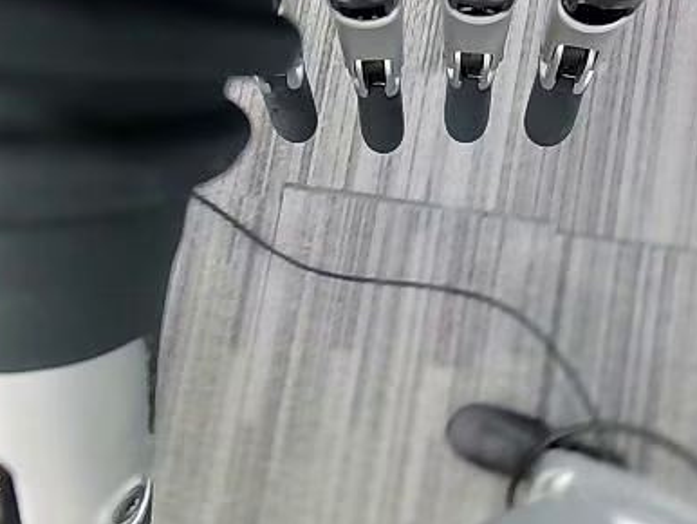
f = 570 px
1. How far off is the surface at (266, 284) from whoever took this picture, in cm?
About 63.2 cm.
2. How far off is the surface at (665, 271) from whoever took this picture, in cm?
About 58.2 cm.
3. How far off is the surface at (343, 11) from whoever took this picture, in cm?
About 12.7 cm.
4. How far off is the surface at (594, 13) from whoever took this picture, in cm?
About 11.6 cm.
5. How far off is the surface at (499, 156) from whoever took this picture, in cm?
About 61.8 cm.
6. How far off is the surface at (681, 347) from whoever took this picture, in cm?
About 57.1 cm.
